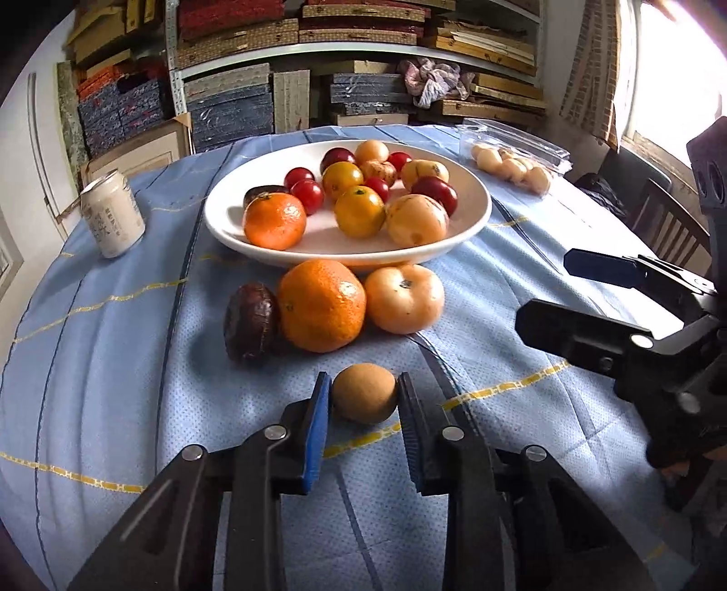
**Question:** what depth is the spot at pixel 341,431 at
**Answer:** 12.0 cm

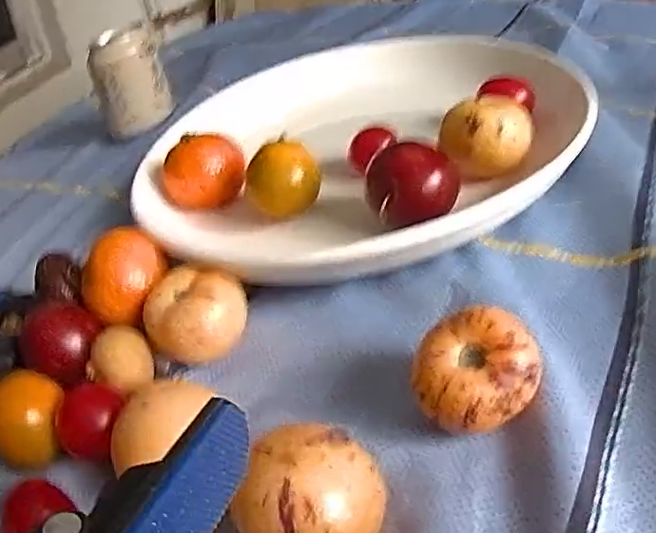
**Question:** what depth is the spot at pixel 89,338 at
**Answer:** 23.8 cm

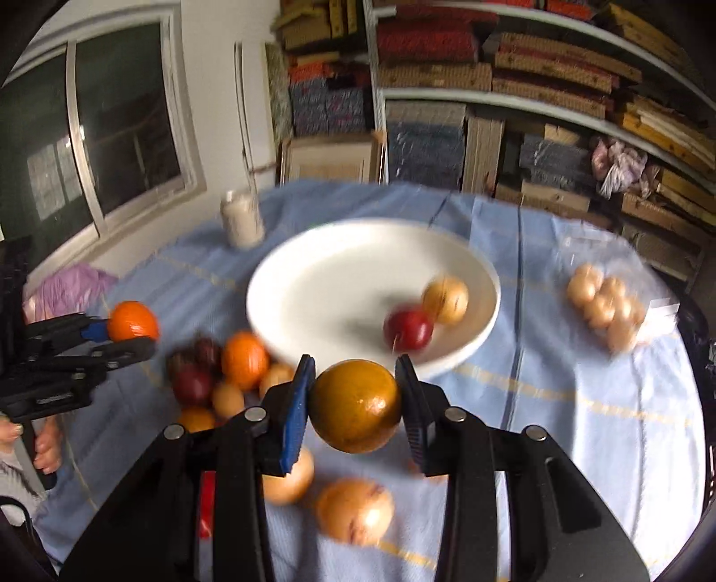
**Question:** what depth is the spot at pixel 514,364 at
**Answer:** 21.3 cm

